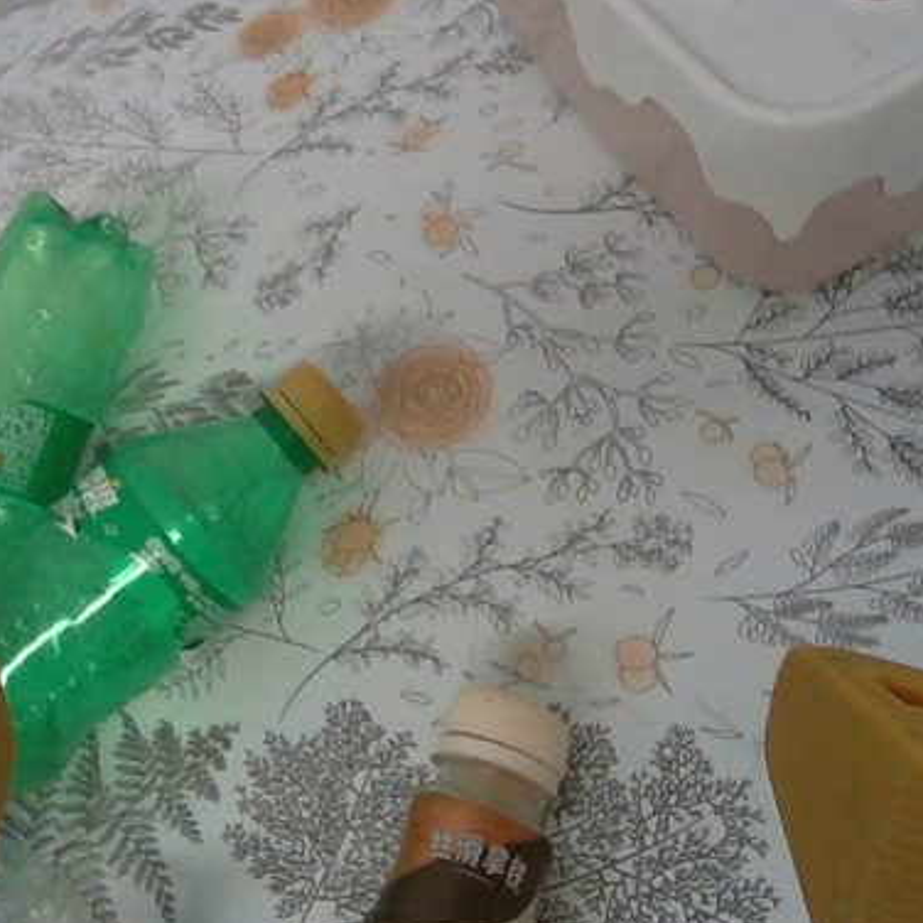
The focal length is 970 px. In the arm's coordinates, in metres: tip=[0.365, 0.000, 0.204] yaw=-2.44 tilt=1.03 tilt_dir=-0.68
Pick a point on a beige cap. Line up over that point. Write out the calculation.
Beige cap: at (497, 727)
Where the gripper would land: (599, 836)
Error right in the picture ≈ -0.019 m
Error up in the picture ≈ 0.023 m
Picture right, in the arm's axes = (cos(yaw), sin(yaw)) = (cos(-2.44), sin(-2.44)) = (-0.764, -0.645)
Picture up, in the arm's axes = (-sin(yaw), cos(yaw)) = (0.645, -0.764)
Move = error right × picture right + error up × picture up = -0.019 × (-0.764, -0.645) + 0.023 × (0.645, -0.764) = (0.029, -0.005) m
New position = tip + move = (0.365, 0.000) + (0.029, -0.005) = (0.394, -0.005) m
Length of the move = √(0.029² + (-0.005)²) = 0.029 m
Lined up to begin with (within 0.02 m)? 0.029 ≥ 0.02, so no
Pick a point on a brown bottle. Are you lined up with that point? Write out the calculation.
Brown bottle: at (475, 853)
Where the gripper would land: (599, 836)
Error right in the picture ≈ -0.024 m
Error up in the picture ≈ -0.006 m
Picture right, in the arm's axes = (cos(yaw), sin(yaw)) = (cos(-2.44), sin(-2.44)) = (-0.764, -0.645)
Picture up, in the arm's axes = (-sin(yaw), cos(yaw)) = (0.645, -0.764)
Move = error right × picture right + error up × picture up = -0.024 × (-0.764, -0.645) + (-0.006) × (0.645, -0.764) = (0.014, 0.020) m
New position = tip + move = (0.365, 0.000) + (0.014, 0.020) = (0.379, 0.020) m
Length of the move = √(0.014² + 0.020²) = 0.024 m
Lined up (within 0.02 m)? 0.024 ≥ 0.02, so no
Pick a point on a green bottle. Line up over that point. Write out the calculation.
Green bottle: at (94, 612)
Where the gripper would land: (599, 836)
Error right in the picture ≈ -0.122 m
Error up in the picture ≈ 0.053 m
Picture right, in the arm's axes = (cos(yaw), sin(yaw)) = (cos(-2.44), sin(-2.44)) = (-0.764, -0.645)
Picture up, in the arm's axes = (-sin(yaw), cos(yaw)) = (0.645, -0.764)
Move = error right × picture right + error up × picture up = -0.122 × (-0.764, -0.645) + 0.053 × (0.645, -0.764) = (0.127, 0.038) m
New position = tip + move = (0.365, 0.000) + (0.127, 0.038) = (0.492, 0.038) m
Length of the move = √(0.127² + 0.038²) = 0.133 m
Lined up to begin with (within 0.02 m)? 0.133 ≥ 0.02, so no
